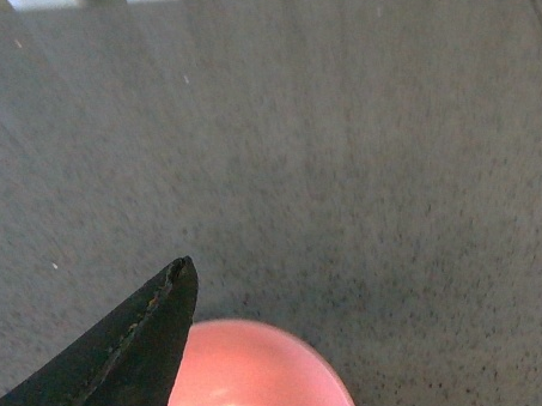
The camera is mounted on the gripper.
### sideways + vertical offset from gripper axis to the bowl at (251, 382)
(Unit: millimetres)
54 mm to the left, 166 mm down.

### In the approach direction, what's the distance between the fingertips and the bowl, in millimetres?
88 mm.

